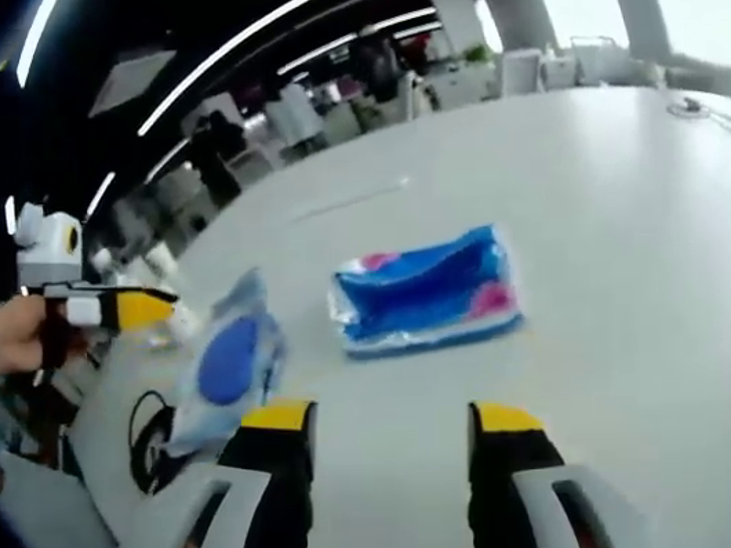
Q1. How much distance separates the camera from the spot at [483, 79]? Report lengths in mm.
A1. Depth: 2456 millimetres.

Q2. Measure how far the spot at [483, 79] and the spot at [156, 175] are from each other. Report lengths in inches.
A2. Best guess: 188.6 inches.

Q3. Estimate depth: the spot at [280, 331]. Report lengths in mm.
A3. 272 millimetres or so.

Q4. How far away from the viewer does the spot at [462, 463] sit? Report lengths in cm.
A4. Close to 12.3 centimetres.

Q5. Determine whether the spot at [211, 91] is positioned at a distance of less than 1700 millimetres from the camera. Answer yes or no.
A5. no

